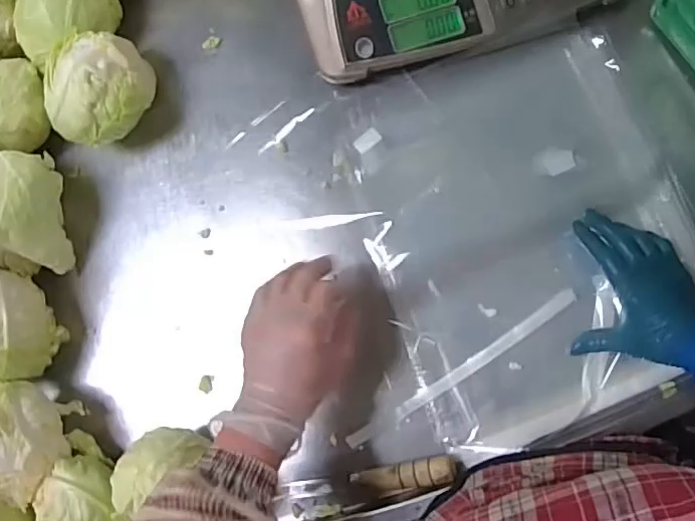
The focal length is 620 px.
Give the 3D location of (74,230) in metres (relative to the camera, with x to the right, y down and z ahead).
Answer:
(-0.327, -0.027, 0.686)

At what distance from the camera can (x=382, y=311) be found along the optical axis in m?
0.569

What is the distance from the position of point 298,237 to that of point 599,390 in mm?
317

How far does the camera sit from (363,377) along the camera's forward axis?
570 mm

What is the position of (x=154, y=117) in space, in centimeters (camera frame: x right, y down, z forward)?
(-22.1, -15.4, 66.2)

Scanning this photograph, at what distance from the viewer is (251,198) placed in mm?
620

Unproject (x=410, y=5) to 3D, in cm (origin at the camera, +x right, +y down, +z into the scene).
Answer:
(5.6, -24.5, 55.8)

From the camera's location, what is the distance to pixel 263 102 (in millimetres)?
635

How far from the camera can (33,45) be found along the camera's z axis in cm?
61.4

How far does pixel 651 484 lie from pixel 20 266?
0.623 m

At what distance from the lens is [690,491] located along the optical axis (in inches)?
10.12

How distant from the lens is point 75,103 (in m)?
0.568

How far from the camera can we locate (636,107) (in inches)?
21.55

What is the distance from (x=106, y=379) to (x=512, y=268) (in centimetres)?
44.6

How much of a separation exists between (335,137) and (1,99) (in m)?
0.383

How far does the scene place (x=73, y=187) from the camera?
0.684 m

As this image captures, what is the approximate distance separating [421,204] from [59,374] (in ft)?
1.488
